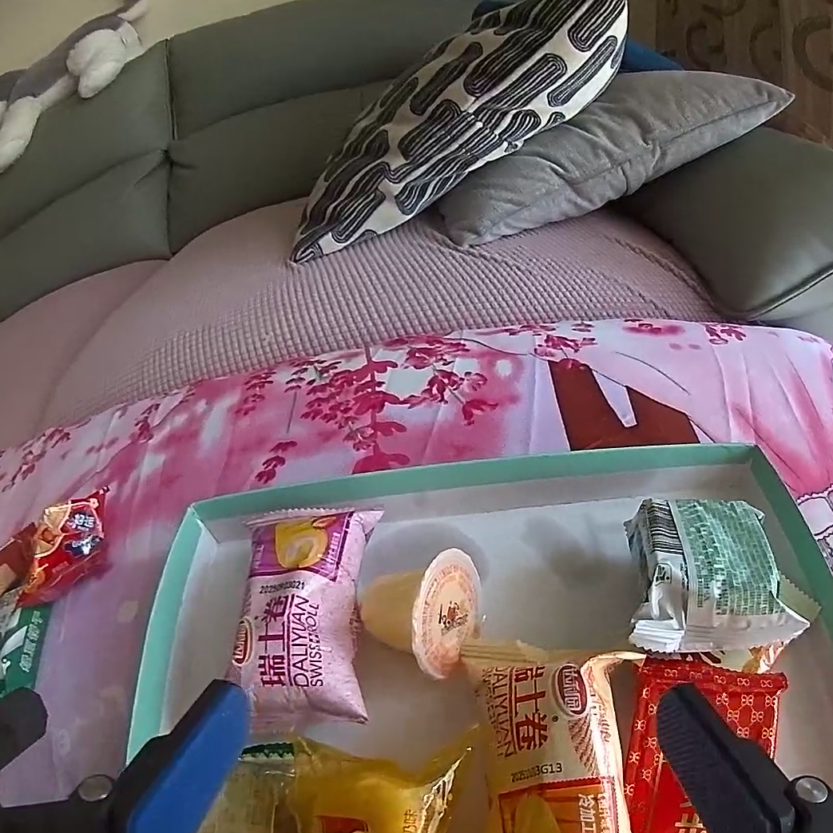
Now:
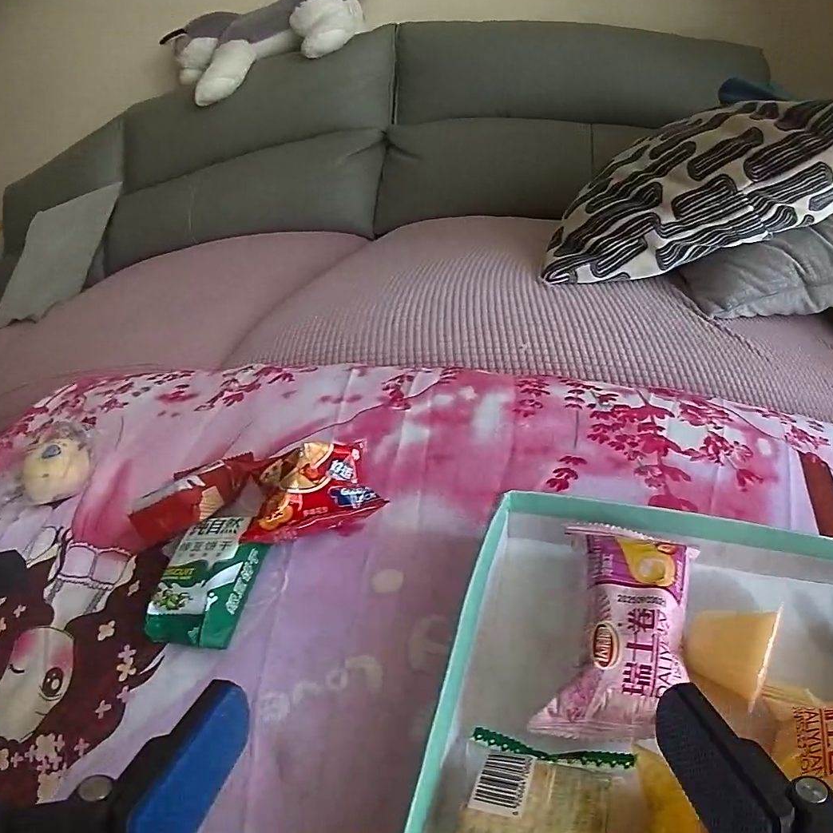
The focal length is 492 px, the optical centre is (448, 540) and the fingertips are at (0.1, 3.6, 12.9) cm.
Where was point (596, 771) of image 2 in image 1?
[265, 763]
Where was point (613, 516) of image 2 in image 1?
[290, 499]
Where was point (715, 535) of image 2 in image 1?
[404, 488]
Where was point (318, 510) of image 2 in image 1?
[62, 565]
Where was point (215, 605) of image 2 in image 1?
[10, 668]
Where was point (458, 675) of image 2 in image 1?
[153, 691]
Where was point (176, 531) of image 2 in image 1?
out of view
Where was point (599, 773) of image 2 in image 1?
[267, 765]
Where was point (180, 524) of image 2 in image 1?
out of view
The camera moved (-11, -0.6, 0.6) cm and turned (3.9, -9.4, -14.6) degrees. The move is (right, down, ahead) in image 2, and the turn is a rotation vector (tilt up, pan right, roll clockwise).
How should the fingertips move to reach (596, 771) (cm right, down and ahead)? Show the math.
Same point in image 1: (265, 763)
Lens distortion: too large to triangulate
Depth ≈ 15.6 cm
Right of the camera ≈ 5.3 cm
Down from the camera ≈ 8.2 cm
Offset = (right, down, depth) - fingertips = (5.3, 8.2, 15.6) - (0.1, 3.6, 12.9) = (5.2, 4.6, 2.7) cm
Between the fingers? no
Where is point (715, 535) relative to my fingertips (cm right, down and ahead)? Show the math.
Same point in image 1: (404, 488)
Lens distortion: too large to triangulate
Depth ≈ 21.6 cm
Right of the camera ≈ 13.1 cm
Down from the camera ≈ -0.3 cm
Offset = (right, down, depth) - fingertips = (13.1, -0.3, 21.6) - (0.1, 3.6, 12.9) = (13.0, -3.9, 8.7) cm
Between the fingers? no
